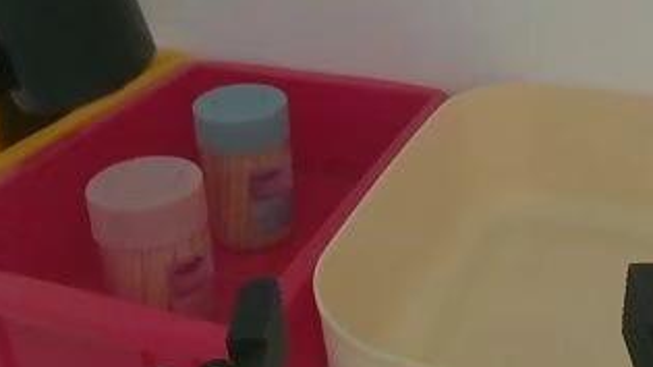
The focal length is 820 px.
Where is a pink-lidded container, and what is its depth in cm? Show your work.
Position in the image: (148, 200)
Edge pixels: (98, 248), (207, 234)
Size in the image = sqrt((207 - 98)^2 + (248 - 234)^2) = 110 px
Physical size: about 4.5 cm
Distance = focal length * physical size / size in the image = 820 * 4.5 / 110 = 33.5 cm
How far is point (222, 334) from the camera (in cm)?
28.1
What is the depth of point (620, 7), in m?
0.447
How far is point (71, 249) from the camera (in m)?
0.422
